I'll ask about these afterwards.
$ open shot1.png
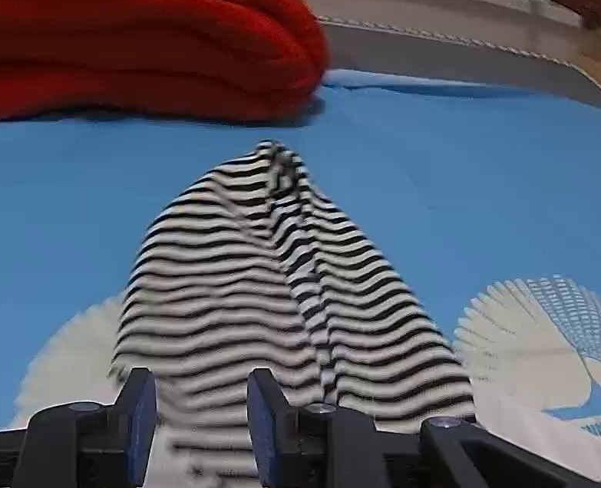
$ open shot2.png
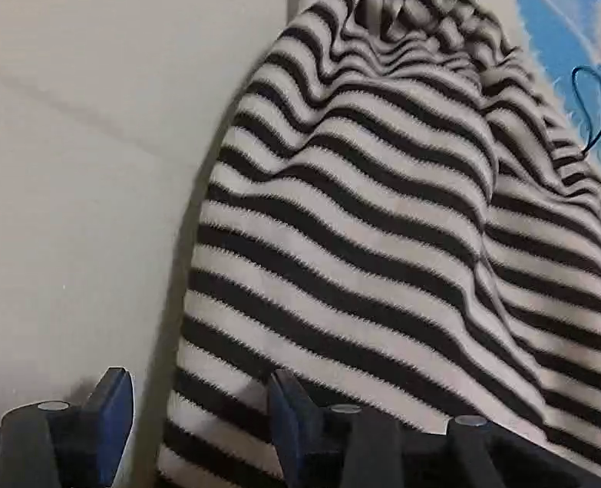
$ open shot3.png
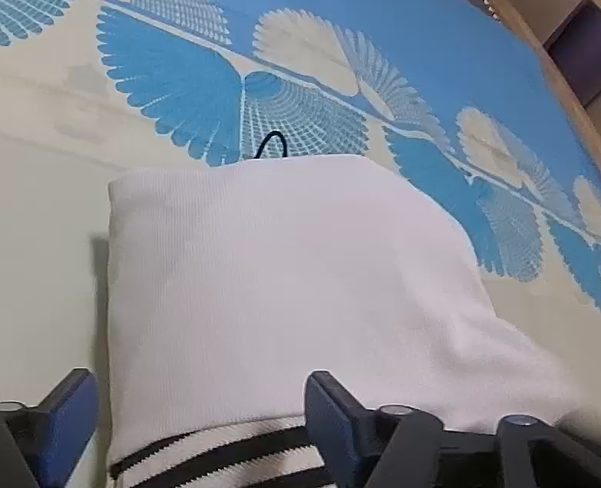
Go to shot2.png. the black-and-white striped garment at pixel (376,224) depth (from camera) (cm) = 19.6
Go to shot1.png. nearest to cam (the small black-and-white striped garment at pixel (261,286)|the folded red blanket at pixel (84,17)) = small black-and-white striped garment
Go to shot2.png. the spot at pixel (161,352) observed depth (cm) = 20.5
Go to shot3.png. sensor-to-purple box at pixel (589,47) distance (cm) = 132.9
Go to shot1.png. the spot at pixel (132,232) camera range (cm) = 48.4
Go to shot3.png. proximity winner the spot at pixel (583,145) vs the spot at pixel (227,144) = spot at pixel (227,144)
